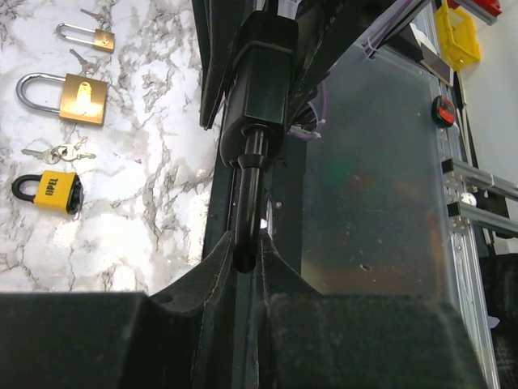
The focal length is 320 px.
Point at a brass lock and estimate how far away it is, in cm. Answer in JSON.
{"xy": [83, 97], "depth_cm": 41.8}
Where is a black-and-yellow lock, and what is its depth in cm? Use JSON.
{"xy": [60, 190], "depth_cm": 36.0}
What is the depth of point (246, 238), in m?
0.118
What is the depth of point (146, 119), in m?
0.463
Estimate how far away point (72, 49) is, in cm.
44.4
